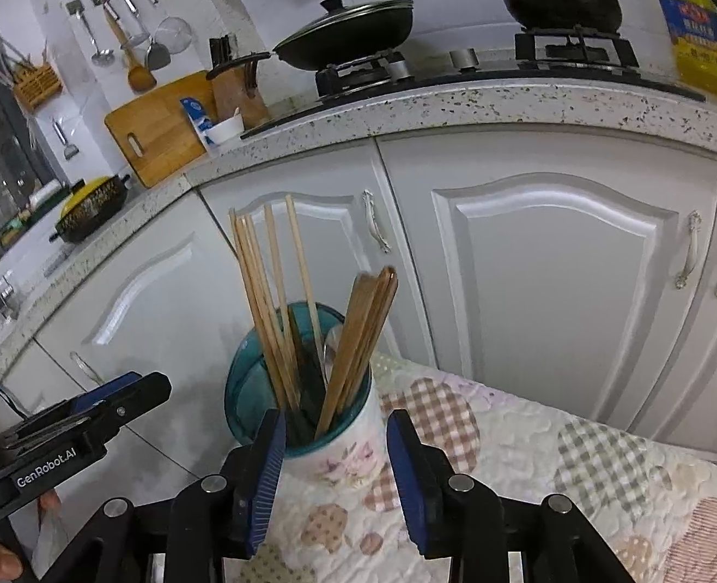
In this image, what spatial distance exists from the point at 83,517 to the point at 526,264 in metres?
0.97

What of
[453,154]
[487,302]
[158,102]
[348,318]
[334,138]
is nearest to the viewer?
[348,318]

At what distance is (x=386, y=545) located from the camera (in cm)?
21.9

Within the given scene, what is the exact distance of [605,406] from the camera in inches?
18.69

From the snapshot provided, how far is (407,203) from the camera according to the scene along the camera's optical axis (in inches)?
17.96

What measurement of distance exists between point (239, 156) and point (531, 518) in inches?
22.68

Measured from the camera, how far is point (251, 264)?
0.862ft

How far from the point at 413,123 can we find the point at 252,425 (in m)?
0.35

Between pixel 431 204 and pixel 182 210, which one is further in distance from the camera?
pixel 182 210

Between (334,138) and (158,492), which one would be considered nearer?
(334,138)

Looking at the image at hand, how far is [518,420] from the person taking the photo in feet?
0.89

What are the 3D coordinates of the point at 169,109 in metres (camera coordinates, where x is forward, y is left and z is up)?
(0.788, 0.543, 0.570)

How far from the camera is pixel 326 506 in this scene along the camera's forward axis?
0.861ft

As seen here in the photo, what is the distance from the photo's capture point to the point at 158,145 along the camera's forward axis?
0.79m

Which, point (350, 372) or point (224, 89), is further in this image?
point (224, 89)

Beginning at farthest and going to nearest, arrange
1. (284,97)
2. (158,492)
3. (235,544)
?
(284,97) > (158,492) > (235,544)

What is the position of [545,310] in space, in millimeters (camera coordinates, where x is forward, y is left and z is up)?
(441, -277, -19)

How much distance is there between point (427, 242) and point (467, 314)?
0.464ft

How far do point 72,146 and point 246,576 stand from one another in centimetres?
125.9

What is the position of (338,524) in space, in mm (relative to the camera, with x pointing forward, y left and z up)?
(245, 14, -205)

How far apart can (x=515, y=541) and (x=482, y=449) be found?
0.771ft

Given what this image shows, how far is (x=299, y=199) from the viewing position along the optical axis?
0.55m

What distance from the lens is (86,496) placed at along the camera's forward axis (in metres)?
0.43
